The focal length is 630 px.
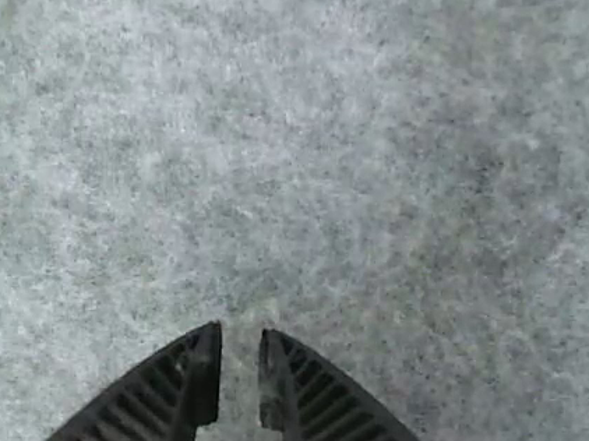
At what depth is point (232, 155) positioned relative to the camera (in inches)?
6.41

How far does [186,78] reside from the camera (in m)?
0.165

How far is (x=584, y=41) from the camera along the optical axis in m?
0.168

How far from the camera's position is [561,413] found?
15.8cm

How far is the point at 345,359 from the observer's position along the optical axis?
0.519 ft

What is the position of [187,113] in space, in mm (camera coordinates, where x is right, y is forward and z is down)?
(-28, 164, -28)

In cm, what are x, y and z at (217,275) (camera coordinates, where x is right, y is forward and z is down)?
(-2.0, 16.0, 1.4)

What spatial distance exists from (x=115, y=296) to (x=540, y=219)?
0.364 feet

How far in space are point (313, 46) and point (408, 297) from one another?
69mm

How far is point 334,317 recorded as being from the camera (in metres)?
0.159

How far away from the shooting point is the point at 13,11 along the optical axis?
0.556 feet

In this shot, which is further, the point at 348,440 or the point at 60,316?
the point at 60,316

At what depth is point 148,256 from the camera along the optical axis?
16.1 cm

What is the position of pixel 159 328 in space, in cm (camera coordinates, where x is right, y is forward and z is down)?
(-3.4, 15.9, 2.8)

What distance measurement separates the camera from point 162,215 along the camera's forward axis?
162 millimetres

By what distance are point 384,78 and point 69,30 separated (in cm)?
8.4

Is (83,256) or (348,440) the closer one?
(348,440)

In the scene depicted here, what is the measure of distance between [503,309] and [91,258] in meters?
0.106

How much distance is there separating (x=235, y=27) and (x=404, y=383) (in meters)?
0.102

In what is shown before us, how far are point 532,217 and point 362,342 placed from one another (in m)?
0.054

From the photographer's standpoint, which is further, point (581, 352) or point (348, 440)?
point (581, 352)
